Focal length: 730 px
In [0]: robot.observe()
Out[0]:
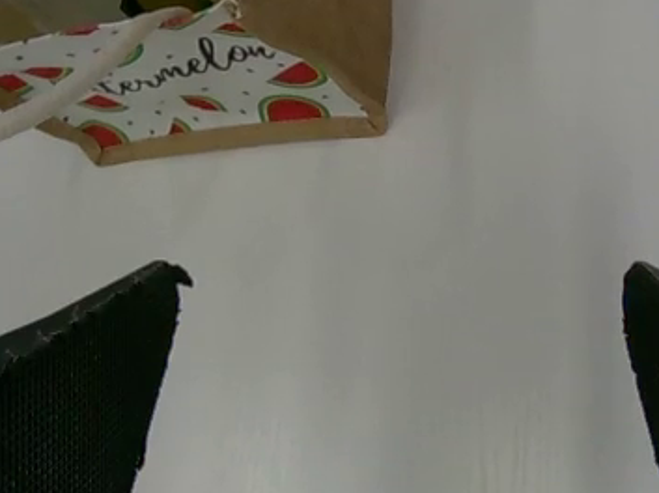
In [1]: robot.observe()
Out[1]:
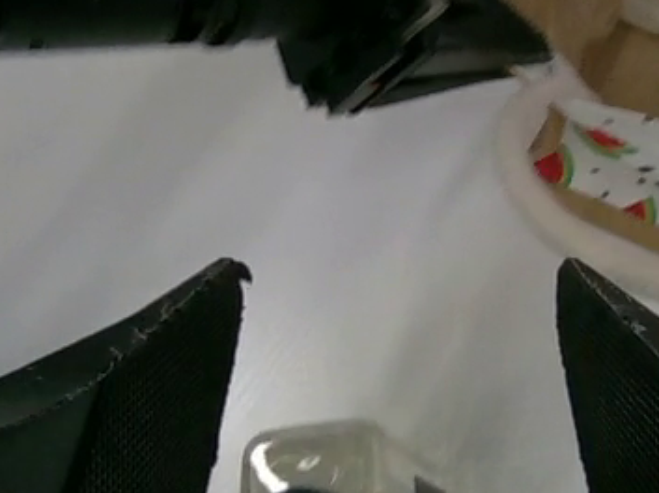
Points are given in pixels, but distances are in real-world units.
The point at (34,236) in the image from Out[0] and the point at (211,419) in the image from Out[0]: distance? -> Looks like 20.2 cm.
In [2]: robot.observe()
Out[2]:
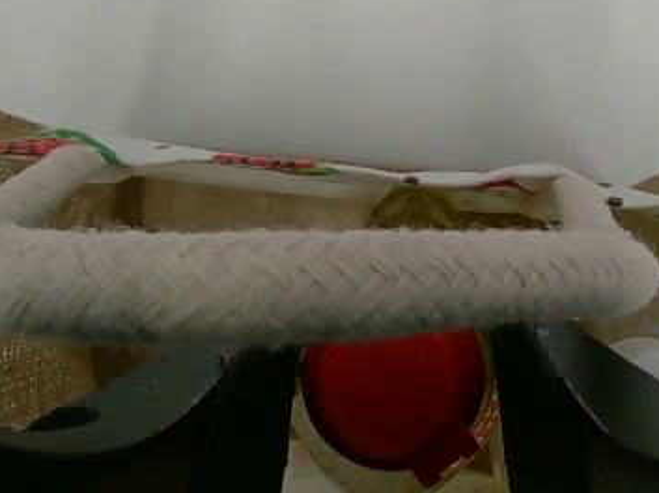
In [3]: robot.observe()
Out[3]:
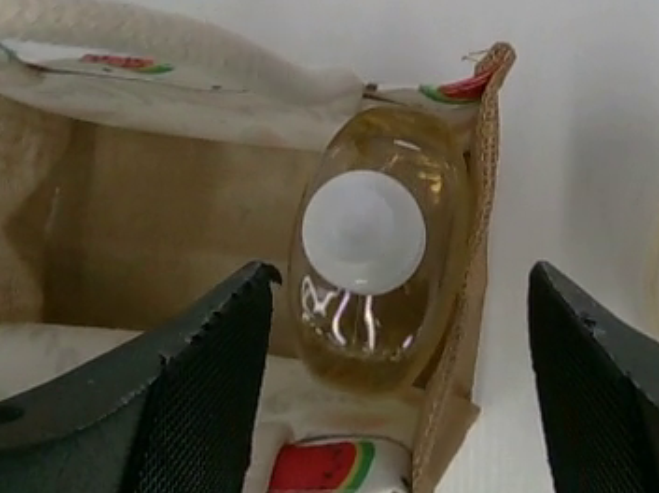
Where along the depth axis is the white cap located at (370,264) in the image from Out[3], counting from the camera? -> 18.0 cm, roughly.
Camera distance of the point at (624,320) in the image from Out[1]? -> I'd estimate 10.8 cm.
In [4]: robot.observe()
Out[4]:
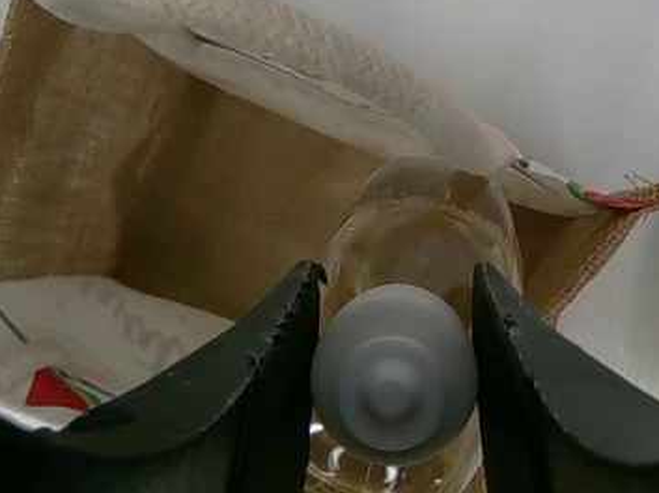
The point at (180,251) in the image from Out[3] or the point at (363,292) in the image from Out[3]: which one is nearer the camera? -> The point at (363,292) in the image from Out[3] is in front.
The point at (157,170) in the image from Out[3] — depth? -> Looks like 37.5 cm.
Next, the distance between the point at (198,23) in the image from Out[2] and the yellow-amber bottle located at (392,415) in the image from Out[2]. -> ~25.5 cm
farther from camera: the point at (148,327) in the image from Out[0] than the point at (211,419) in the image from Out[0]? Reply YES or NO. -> NO
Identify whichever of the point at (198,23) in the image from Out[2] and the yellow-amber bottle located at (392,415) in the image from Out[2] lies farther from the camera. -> The point at (198,23) in the image from Out[2] is deeper.
